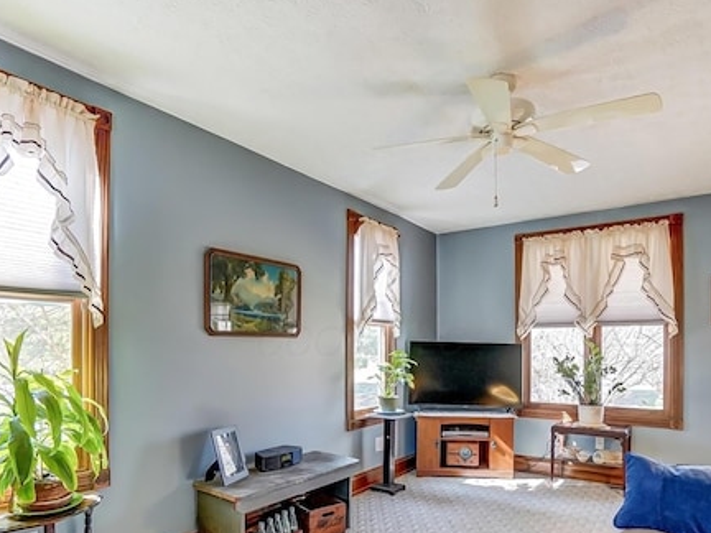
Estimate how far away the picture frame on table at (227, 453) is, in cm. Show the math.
Edges: (221, 428), (236, 482)
Physical span: about 34.5 cm
Span in pixels = sqrt((236 - 221)^2 + (482 - 428)^2) = 56 px
Focal length: about 490 px
Distance = focal length * physical span / span in pixels = 490 * 34.5 / 56 = 301.9 cm
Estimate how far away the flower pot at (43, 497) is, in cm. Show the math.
Edges: (18, 503), (68, 503)
Physical span: about 21.3 cm
Span in pixels = 68 - 18 = 50 px
Distance = focal length * physical span / span in pixels = 490 * 21.3 / 50 = 208.7 cm
